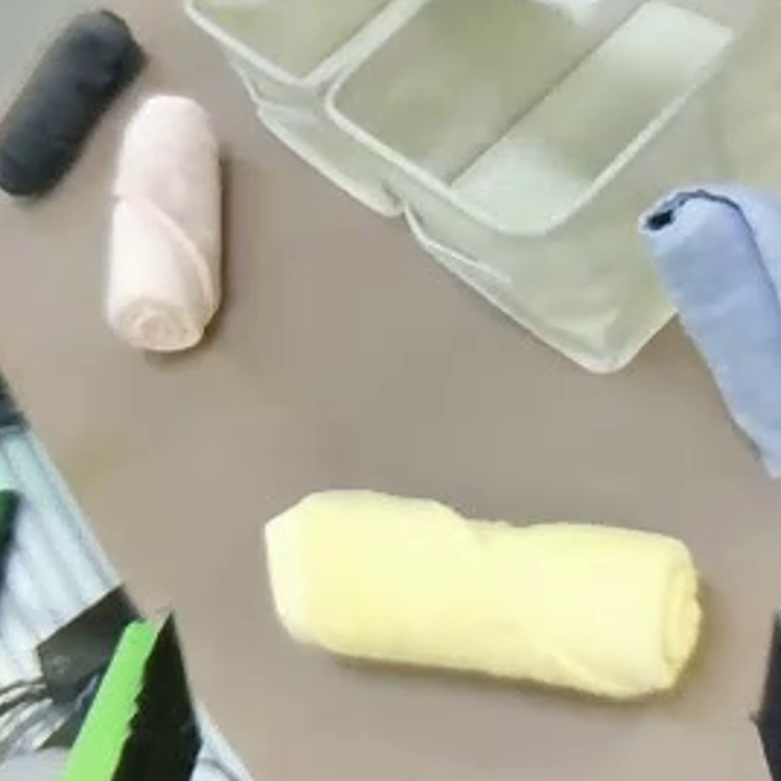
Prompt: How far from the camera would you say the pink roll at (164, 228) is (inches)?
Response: 30.0

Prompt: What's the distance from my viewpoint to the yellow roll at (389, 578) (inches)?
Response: 21.3

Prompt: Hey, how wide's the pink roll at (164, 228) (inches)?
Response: 3.3

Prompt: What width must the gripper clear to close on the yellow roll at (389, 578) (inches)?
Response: 3.0

